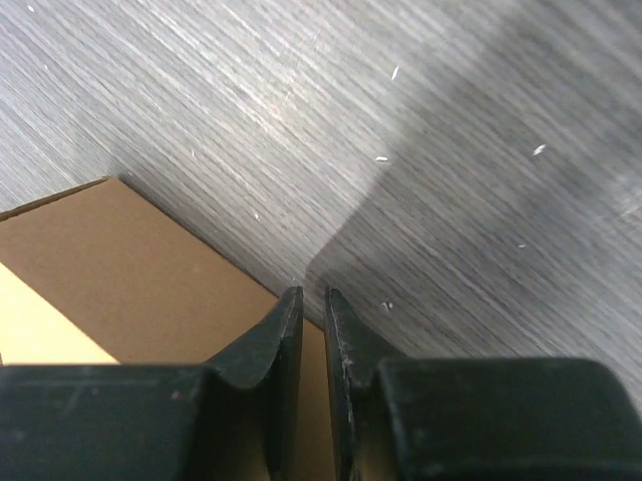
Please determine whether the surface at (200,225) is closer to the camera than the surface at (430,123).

nope

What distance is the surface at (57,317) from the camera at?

around 12.8 cm

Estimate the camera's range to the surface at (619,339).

around 11.2 cm

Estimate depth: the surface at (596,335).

around 11.5 cm

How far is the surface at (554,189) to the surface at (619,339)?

around 4.9 cm

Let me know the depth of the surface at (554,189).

around 10.3 cm

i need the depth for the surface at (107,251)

around 15.2 cm

